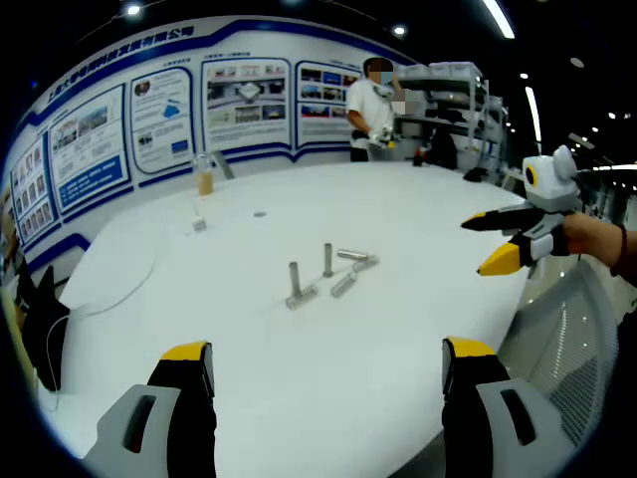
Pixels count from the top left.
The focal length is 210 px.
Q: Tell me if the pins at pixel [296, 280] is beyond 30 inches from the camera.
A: Nope.
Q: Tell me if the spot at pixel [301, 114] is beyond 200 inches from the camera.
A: Nope.
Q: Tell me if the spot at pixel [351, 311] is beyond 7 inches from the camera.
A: Yep.
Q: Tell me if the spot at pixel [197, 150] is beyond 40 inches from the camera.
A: Yep.
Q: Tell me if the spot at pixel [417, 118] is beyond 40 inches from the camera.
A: Yep.
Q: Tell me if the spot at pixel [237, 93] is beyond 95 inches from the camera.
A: Nope.
